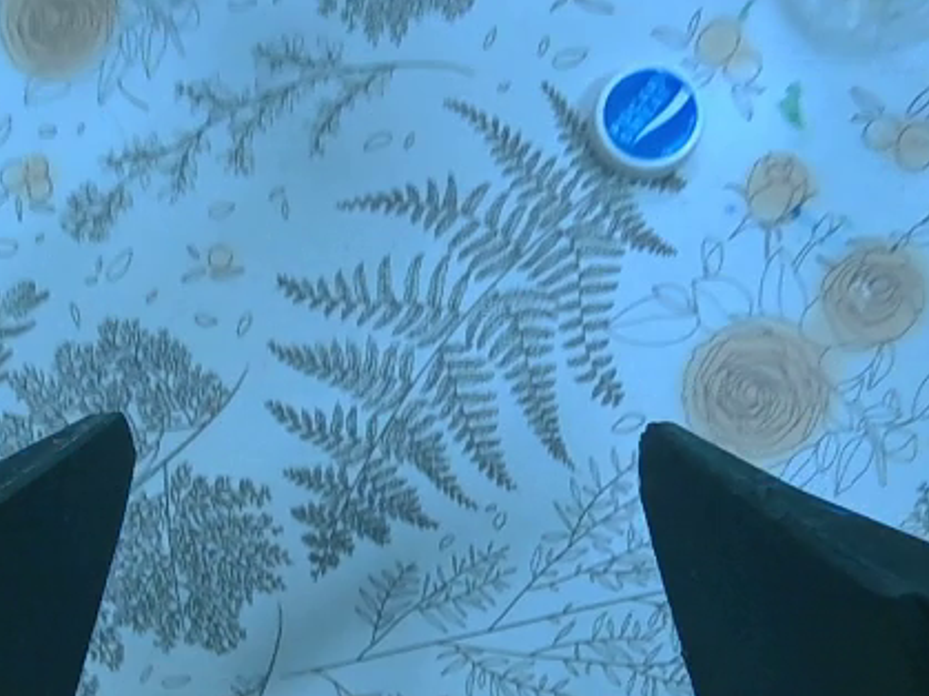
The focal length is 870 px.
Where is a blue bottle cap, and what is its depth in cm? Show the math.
Location: (646, 114)
Edges: (647, 67), (647, 176)
Apparent size = 176 - 67 = 109 px
Physical size ≈ 2.9 cm
Distance = focal length * physical size / apparent size = 870 * 2.9 / 109 = 23.1 cm
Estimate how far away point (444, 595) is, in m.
0.254
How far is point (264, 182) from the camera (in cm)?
26.0
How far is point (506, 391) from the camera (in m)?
0.251
